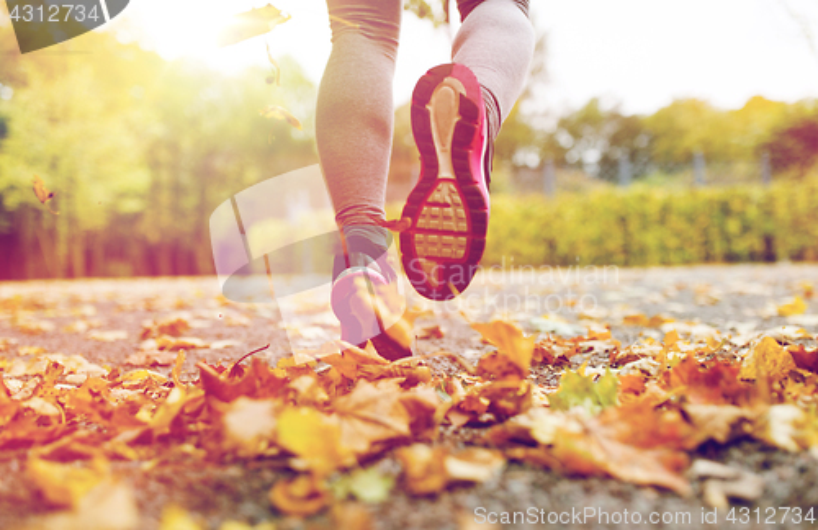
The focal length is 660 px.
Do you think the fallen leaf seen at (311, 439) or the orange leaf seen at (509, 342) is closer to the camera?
the fallen leaf
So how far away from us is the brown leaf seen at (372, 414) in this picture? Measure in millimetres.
613 millimetres
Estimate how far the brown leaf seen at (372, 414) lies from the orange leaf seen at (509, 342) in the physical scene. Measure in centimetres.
17.3 centimetres
